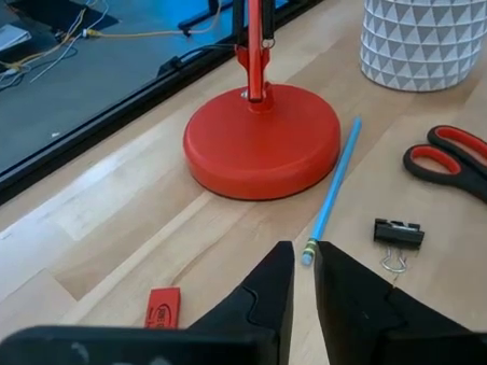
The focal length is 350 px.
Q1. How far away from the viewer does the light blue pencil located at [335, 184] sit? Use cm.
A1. I'd estimate 28.9 cm.

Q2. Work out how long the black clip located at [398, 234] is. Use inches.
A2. I'd put the black clip located at [398, 234] at 1.3 in.

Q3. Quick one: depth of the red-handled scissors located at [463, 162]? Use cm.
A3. The red-handled scissors located at [463, 162] sits about 29.2 cm away.

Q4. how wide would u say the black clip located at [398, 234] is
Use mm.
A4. roughly 19 mm

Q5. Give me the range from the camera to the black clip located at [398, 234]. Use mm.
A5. The black clip located at [398, 234] sits about 246 mm away.

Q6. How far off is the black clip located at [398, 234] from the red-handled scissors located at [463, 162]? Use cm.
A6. About 10.4 cm.

